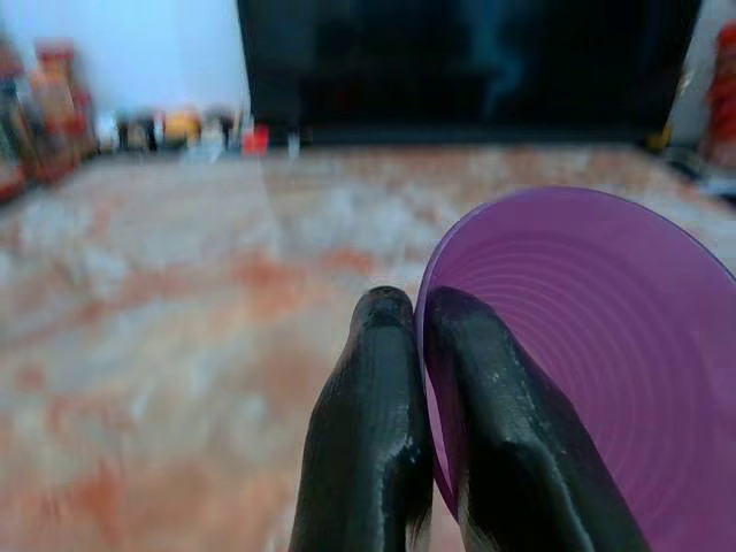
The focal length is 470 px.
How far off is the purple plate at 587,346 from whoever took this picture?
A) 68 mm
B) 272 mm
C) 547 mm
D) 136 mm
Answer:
D
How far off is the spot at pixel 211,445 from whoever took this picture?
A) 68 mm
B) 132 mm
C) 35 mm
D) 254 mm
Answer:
D
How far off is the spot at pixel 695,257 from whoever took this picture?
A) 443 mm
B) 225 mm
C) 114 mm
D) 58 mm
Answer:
C
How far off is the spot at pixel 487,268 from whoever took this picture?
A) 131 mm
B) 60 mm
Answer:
A
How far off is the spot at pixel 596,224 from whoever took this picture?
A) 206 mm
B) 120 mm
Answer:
B
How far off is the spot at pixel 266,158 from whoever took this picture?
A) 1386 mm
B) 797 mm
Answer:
B
